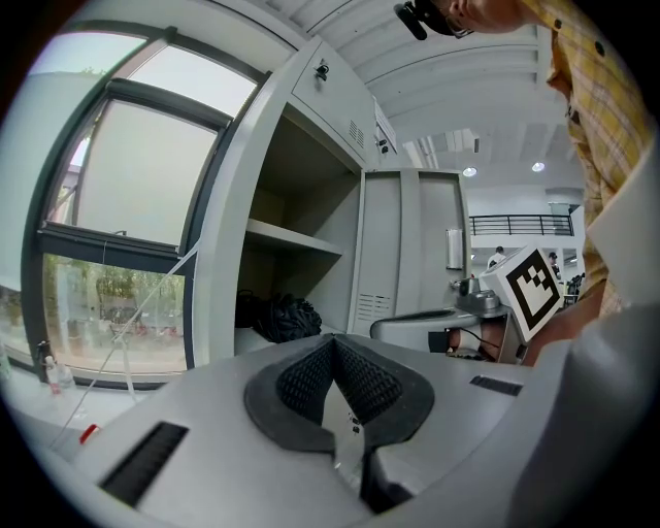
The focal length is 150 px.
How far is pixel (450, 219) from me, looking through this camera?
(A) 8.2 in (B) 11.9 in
(B)
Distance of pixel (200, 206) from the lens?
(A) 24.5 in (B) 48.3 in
(A)
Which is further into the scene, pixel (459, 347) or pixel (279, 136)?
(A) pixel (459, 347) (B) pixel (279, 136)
(B)
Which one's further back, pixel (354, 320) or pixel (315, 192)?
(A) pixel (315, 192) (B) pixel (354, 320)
(A)
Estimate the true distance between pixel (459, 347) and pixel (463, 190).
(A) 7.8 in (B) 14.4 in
(B)
